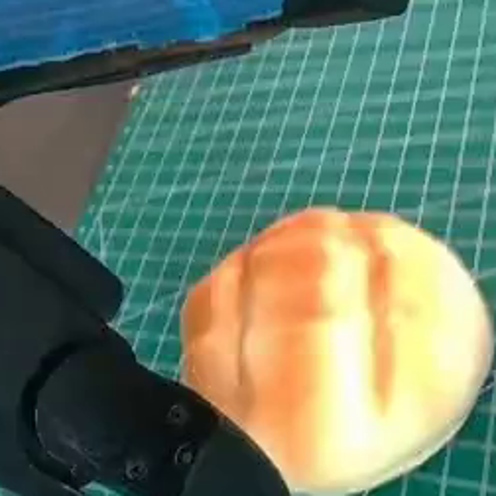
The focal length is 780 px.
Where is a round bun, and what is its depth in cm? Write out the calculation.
Pixel: (335, 347)
Edge pixels: (246, 243), (444, 444)
Apparent size = sqrt((444 - 246)^2 + (444 - 243)^2) = 282 px
True size ≈ 6.9 cm
Depth = focal length * true size / apparent size = 780 * 6.9 / 282 = 19.1 cm
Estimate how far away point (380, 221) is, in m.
0.202
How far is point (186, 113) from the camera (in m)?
0.318
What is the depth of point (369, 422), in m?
0.171
